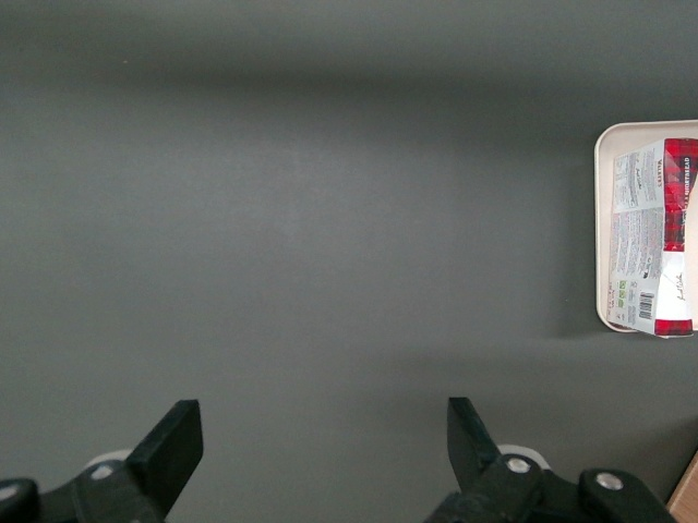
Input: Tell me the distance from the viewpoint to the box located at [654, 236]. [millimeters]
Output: 463 mm.
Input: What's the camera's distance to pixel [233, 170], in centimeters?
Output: 56.7 cm.
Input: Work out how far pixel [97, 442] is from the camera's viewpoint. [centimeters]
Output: 59.3 cm.
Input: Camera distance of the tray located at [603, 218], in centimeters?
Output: 54.0 cm.
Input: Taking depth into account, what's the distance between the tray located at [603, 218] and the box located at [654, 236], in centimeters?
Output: 8.4 cm.
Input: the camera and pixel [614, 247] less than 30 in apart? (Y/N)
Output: Y.
